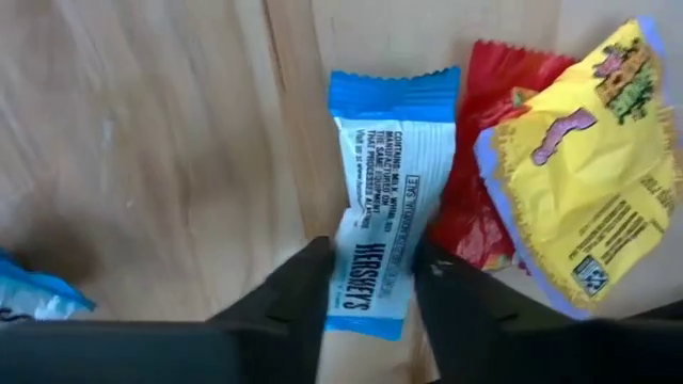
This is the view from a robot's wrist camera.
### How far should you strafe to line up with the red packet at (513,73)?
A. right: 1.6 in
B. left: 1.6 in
A.

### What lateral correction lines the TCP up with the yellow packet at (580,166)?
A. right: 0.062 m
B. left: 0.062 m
A.

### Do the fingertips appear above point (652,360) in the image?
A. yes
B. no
A.

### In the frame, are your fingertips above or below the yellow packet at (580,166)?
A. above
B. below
B.

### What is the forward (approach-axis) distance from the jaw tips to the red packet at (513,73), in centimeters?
1.1 cm

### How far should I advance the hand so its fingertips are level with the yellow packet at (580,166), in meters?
0.006 m

